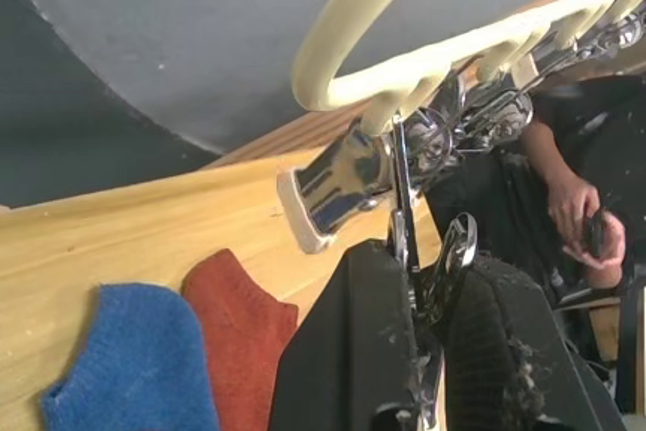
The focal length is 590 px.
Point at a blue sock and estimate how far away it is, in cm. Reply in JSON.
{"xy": [138, 379], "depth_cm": 28.3}
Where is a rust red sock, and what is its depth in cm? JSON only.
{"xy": [247, 326], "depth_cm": 34.9}
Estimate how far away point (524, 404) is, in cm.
6.3
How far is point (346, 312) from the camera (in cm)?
7.4
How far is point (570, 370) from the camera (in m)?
0.07
